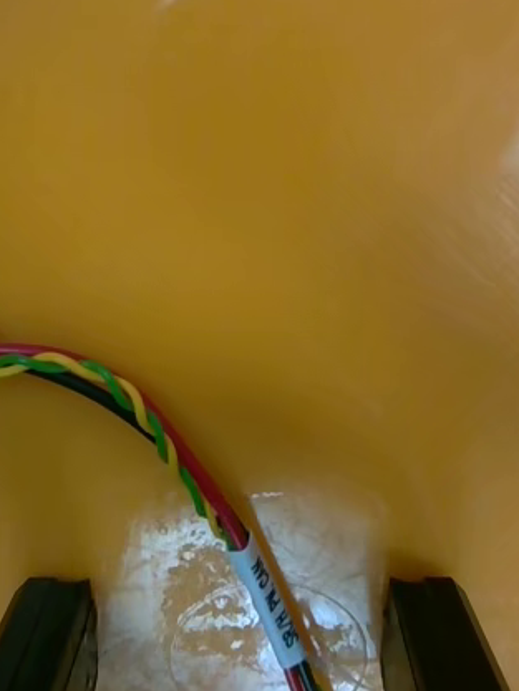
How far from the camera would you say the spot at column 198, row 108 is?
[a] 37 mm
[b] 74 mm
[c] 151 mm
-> [b]
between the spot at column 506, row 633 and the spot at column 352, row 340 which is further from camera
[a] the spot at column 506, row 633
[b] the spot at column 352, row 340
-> [a]
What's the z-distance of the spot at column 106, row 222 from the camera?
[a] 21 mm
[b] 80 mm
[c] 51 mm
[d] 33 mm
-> [b]
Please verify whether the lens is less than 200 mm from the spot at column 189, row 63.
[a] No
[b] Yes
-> [b]
